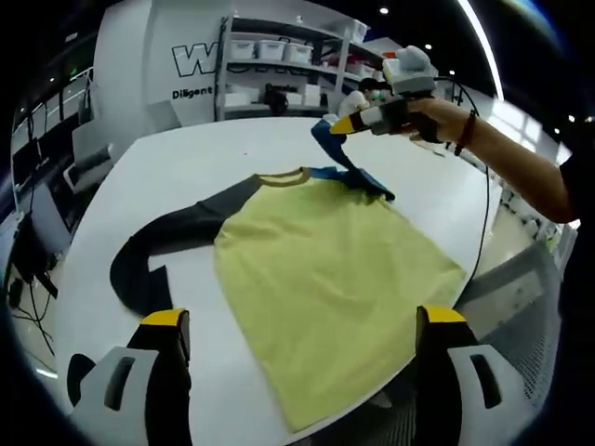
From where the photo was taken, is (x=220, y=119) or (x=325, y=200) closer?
(x=325, y=200)

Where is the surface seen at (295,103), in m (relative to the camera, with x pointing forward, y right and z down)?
(2.161, -0.082, -1.502)

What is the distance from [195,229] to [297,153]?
409 mm

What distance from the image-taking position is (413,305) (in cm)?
21.6

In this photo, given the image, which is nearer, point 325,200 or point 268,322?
point 268,322

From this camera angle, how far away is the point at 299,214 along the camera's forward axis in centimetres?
33.6

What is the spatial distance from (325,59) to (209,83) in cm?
180.7

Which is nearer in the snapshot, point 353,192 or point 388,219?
point 388,219

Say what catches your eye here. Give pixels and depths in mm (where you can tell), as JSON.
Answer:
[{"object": "yellow shirt", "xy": [325, 279], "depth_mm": 240}, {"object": "white table", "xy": [186, 159], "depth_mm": 490}, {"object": "blue sleeve", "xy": [348, 163]}]

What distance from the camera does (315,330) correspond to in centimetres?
18.7

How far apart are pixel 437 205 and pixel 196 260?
1.854ft

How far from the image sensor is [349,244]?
293mm

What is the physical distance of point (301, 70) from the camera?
91.26 inches

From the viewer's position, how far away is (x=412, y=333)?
18.5cm

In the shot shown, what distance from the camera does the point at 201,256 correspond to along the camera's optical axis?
24.4 cm

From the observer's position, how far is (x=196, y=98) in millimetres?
1870

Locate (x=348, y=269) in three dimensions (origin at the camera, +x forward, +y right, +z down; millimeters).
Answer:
(255, 62, 63)

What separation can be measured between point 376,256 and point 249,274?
0.601ft
